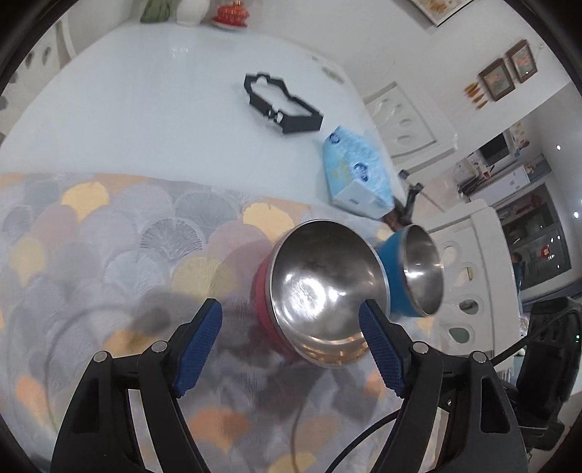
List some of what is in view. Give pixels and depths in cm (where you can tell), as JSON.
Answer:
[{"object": "scale-pattern tablecloth", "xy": [109, 237], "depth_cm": 14.6}, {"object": "blue bowl", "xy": [411, 269]}, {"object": "red bowl", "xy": [320, 291], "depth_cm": 19.8}]

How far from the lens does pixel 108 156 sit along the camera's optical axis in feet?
0.568

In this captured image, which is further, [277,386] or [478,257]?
[478,257]

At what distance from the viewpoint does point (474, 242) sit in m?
0.346

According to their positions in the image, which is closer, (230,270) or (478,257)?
(230,270)

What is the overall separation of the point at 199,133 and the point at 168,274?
181 mm

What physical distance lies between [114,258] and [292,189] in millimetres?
216

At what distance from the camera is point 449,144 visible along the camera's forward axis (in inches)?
15.91

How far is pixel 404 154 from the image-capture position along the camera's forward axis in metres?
0.506

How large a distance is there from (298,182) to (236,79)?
0.244 metres

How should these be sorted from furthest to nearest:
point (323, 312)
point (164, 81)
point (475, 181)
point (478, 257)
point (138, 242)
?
point (475, 181) > point (478, 257) > point (164, 81) > point (323, 312) > point (138, 242)

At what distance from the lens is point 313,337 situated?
0.175m

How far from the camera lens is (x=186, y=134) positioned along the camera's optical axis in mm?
232

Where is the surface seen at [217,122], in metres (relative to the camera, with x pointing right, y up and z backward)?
(-0.097, 0.163, -0.262)

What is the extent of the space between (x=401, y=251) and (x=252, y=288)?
0.156 meters

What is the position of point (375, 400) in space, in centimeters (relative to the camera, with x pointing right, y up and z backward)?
(10.6, -19.4, -20.9)

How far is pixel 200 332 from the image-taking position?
8.5cm

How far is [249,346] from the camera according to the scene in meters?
0.176
